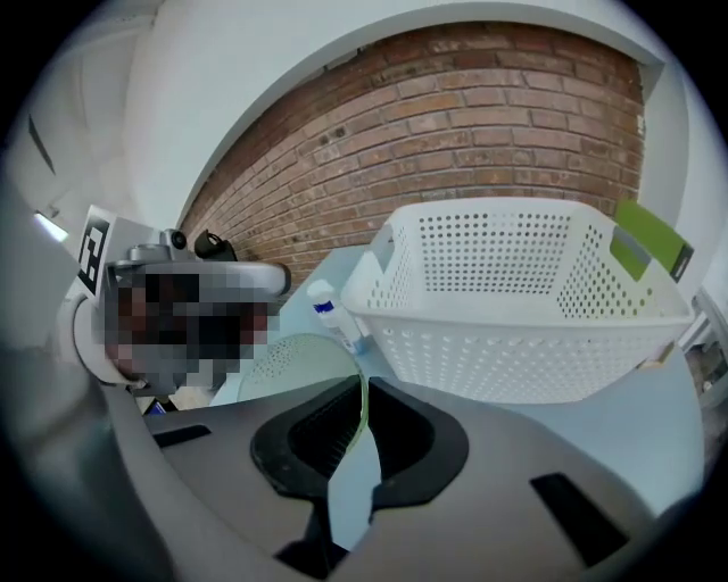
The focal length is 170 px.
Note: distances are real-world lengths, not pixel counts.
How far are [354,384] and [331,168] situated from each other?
71.8 cm

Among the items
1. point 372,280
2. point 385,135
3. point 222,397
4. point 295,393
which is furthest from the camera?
point 385,135

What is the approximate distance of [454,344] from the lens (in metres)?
0.12

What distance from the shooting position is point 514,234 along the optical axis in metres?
0.24

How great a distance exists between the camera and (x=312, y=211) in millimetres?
731

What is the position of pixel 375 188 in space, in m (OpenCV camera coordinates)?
(0.037, -0.378, 0.566)

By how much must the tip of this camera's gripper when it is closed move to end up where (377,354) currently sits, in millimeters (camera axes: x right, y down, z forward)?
(30, 73, 229)

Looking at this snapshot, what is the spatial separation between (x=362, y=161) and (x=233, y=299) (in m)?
0.63

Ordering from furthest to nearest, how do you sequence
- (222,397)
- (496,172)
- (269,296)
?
(496,172) > (222,397) > (269,296)

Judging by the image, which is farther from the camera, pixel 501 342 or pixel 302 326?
pixel 302 326

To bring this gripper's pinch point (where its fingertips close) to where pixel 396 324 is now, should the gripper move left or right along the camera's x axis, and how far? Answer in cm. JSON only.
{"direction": "right", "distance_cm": 3.0}

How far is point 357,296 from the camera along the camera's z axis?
0.16m

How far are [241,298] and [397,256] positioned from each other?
21.6cm

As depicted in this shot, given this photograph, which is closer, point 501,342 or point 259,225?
point 501,342

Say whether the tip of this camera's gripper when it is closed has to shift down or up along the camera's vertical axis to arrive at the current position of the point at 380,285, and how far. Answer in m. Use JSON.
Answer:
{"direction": "up", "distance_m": 0.060}

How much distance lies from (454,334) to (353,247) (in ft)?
2.36

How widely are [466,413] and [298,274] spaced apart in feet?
3.81

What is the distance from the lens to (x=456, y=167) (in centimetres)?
42.4

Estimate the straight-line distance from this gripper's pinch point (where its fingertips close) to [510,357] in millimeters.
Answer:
121

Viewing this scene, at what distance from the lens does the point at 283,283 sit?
111 millimetres

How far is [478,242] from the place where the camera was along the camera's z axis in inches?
10.86

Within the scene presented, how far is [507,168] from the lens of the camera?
0.36 metres

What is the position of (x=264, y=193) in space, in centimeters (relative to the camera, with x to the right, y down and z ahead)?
(-52.6, -51.2, 74.4)

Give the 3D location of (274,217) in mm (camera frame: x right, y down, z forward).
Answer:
(-498, -408, 831)

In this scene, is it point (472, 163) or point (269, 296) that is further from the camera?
point (472, 163)

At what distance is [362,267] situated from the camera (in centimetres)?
17.3

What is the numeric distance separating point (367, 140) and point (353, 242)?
42.1cm
